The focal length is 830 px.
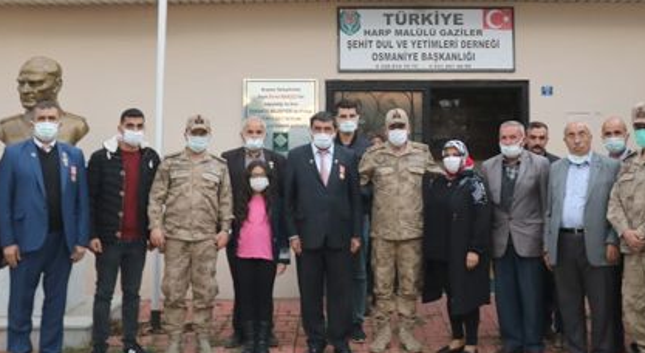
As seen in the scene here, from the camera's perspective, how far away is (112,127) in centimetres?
891

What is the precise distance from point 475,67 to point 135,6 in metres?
3.64

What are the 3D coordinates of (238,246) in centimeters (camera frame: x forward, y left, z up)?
(636, 63, -53)

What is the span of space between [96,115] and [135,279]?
316 cm

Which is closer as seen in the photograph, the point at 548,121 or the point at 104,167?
the point at 104,167

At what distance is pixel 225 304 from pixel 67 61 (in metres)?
3.03

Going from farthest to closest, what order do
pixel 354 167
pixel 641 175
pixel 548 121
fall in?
pixel 548 121, pixel 354 167, pixel 641 175

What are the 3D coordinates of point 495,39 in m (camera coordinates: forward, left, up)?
(8.74, -1.85, 1.46)

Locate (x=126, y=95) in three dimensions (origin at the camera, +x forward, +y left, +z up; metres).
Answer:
(8.92, 2.05, 0.85)

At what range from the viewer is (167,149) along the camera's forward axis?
894cm

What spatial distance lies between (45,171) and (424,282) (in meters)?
2.88

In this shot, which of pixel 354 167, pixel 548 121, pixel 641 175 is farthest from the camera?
pixel 548 121

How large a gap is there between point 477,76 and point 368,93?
1171mm

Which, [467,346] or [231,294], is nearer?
[467,346]

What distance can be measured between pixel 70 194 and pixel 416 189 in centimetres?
249

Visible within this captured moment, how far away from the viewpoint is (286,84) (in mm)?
8826

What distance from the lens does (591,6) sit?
876 centimetres

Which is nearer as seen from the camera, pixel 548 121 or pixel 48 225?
pixel 48 225

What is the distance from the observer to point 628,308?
5.52 meters

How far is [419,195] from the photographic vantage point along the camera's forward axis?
20.8ft

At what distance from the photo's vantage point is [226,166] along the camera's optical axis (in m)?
6.38

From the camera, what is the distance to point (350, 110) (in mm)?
6805

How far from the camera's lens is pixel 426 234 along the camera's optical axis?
634cm
